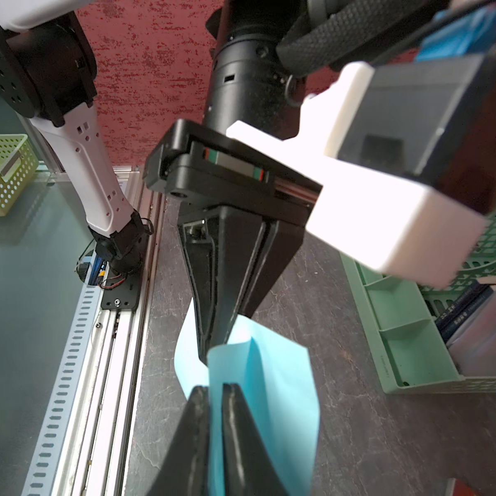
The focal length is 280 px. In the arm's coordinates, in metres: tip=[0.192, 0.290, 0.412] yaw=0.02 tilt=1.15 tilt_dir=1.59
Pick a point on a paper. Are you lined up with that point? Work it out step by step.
Paper: pixel (275, 387)
Where the gripper would land if lowered straight down: (214, 401)
Error right in the picture ≈ 0.023 m
Error up in the picture ≈ 0.006 m
Picture right, in the arm's axes = (cos(yaw), sin(yaw)) = (cos(0.02), sin(0.02)) = (1.000, 0.020)
Picture up, in the arm's axes = (-sin(yaw), cos(yaw)) = (-0.020, 1.000)
Move = error right * picture right + error up * picture up = 0.023 * (1.000, 0.020) + 0.006 * (-0.020, 1.000) = (0.023, 0.006) m
Target = tip + move = (0.192, 0.290) + (0.023, 0.006) = (0.215, 0.296) m
Distance to move = sqrt(0.023^2 + 0.006^2) = 0.024 m
Lined up (within 0.02 m)? 0.024 >= 0.02, so no
